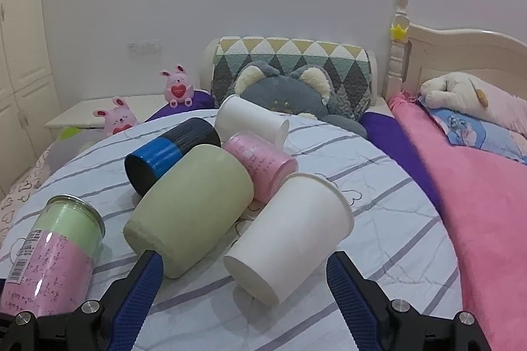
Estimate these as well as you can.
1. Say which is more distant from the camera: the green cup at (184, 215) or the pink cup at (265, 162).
The pink cup
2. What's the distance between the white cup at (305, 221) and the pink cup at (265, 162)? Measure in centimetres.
Approximately 8.6cm
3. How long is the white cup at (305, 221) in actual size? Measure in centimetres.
Approximately 9.7cm
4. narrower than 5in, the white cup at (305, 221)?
Yes
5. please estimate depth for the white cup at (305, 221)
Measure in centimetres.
Approximately 17.0cm
